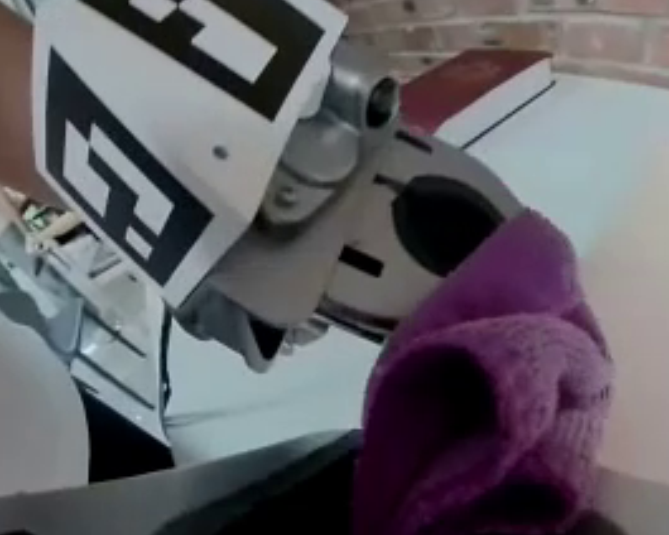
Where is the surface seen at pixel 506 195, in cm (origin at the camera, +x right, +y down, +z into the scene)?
(7.2, -3.0, 14.8)

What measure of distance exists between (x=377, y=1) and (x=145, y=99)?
793mm

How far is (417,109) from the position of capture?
16.03 inches

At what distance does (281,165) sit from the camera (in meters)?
0.104

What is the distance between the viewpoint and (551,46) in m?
0.426

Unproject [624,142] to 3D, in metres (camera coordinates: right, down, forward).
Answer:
(0.278, -0.120, 0.293)

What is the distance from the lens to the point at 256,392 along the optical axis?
285 mm

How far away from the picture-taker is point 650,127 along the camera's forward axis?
290mm

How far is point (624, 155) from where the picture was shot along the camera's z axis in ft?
0.925

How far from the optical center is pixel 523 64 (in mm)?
395

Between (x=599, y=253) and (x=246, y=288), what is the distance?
0.246 meters

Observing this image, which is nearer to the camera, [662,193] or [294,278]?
[294,278]

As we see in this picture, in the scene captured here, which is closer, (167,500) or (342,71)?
(167,500)

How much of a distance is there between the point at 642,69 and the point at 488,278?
1.528 ft

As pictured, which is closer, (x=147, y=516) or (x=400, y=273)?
(x=147, y=516)

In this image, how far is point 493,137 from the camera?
389 millimetres

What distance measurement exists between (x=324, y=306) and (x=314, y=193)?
0.032m
